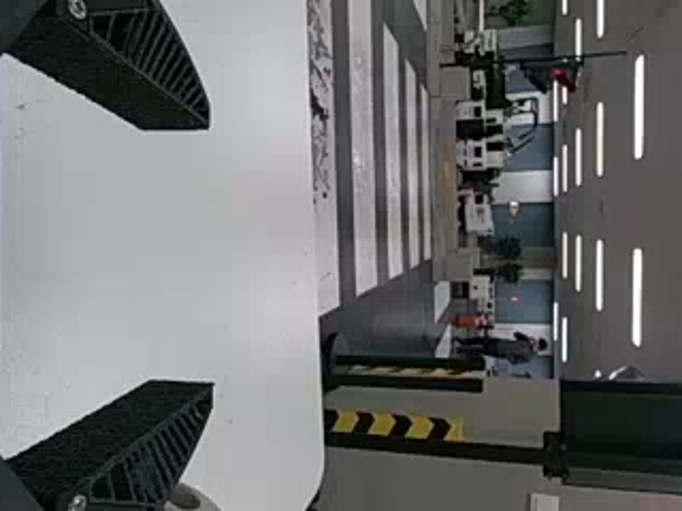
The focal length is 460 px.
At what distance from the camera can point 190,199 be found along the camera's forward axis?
0.39 m

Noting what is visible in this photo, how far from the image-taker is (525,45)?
1011.2 cm

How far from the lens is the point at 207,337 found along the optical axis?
0.41 meters

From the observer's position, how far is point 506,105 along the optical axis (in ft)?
31.18

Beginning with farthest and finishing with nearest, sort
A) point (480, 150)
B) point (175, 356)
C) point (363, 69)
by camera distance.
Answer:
1. point (480, 150)
2. point (363, 69)
3. point (175, 356)

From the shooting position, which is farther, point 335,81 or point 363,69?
point 363,69

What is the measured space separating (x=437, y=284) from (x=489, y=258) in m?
4.50

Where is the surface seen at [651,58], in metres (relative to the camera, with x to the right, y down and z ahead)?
(3.580, -2.286, 4.986)

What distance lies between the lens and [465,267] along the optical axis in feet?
21.32

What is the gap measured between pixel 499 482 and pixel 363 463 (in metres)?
0.66

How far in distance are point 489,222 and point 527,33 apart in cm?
477.1

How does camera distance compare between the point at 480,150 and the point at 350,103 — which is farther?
the point at 480,150

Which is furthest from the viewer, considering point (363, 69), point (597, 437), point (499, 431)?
point (363, 69)

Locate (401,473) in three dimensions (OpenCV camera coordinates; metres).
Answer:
(0.300, 1.070, 2.244)

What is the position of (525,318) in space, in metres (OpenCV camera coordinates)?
(4.315, 1.472, 10.464)

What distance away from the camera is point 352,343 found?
3124 millimetres

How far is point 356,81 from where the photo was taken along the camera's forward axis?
10.604 ft

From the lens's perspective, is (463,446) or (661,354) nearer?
(463,446)

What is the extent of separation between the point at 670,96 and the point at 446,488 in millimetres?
4576

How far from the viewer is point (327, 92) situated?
8.872 feet

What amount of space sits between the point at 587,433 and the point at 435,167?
5751 millimetres

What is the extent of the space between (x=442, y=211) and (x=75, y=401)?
6819 millimetres

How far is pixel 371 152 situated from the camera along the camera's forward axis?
357.7cm
